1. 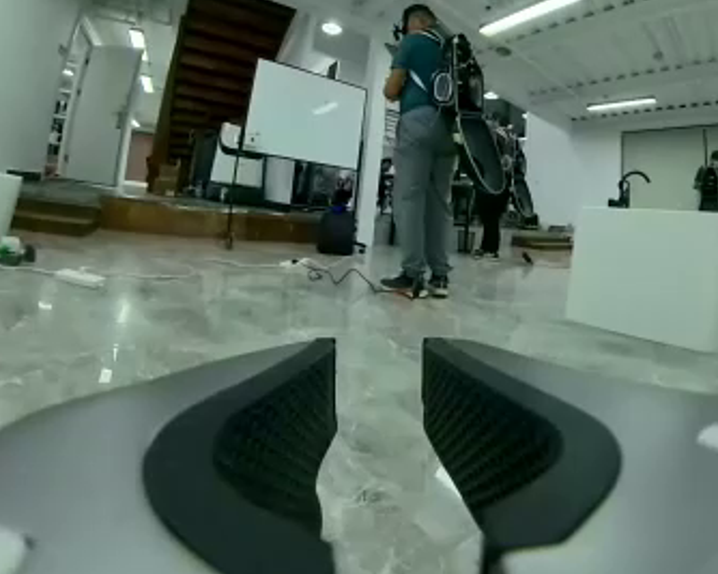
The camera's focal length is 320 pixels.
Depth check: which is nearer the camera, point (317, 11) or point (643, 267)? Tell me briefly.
That would be point (643, 267).
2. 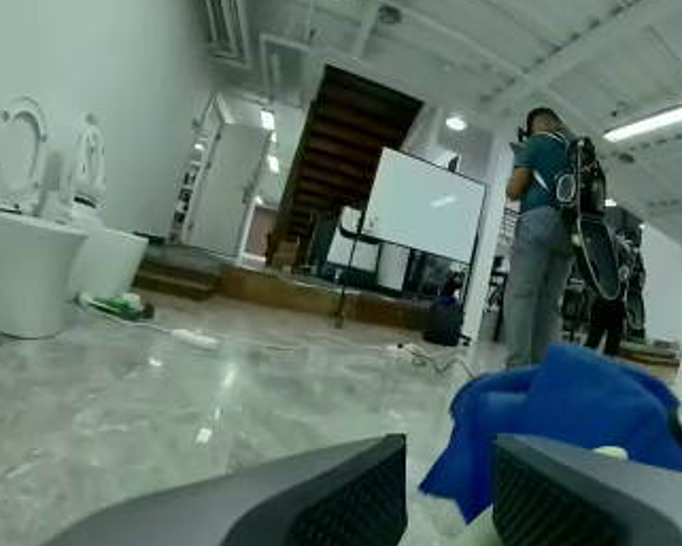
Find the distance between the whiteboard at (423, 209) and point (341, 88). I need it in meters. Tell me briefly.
Somewhere around 1.96 m.
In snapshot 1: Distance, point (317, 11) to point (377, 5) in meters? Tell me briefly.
About 0.69 m apart.
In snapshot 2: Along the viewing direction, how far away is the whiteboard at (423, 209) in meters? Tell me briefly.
2.92 m, roughly.
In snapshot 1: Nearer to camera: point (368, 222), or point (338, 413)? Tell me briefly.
That's point (338, 413).
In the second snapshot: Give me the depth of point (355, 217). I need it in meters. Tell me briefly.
It's roughly 4.00 m from the lens.
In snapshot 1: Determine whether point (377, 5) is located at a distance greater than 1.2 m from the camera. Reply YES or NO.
YES
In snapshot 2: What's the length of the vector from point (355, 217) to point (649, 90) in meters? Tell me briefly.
Approximately 3.51 m.
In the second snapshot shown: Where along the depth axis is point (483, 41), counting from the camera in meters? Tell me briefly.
About 2.39 m from the camera.
